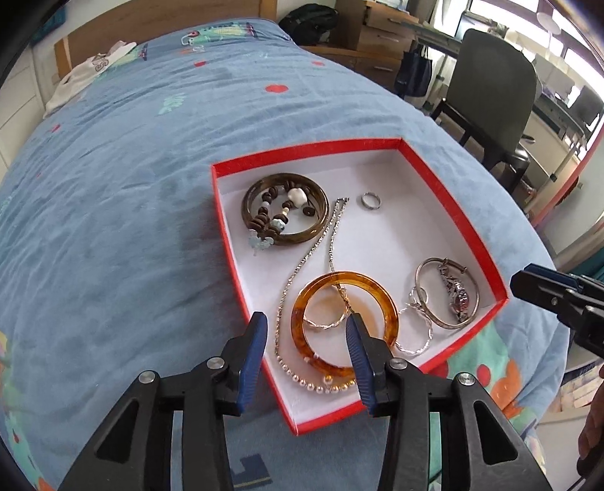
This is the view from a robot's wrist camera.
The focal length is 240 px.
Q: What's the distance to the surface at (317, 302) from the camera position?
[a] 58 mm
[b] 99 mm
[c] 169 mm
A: [c] 169 mm
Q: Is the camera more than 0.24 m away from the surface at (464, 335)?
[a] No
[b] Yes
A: [a] No
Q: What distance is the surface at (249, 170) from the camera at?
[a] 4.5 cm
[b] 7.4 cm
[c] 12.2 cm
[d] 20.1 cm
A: [d] 20.1 cm
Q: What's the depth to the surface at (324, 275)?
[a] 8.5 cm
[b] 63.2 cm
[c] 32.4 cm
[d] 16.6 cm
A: [d] 16.6 cm
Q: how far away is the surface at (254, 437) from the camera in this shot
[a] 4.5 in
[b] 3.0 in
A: [a] 4.5 in
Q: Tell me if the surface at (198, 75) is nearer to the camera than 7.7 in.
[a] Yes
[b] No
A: [b] No
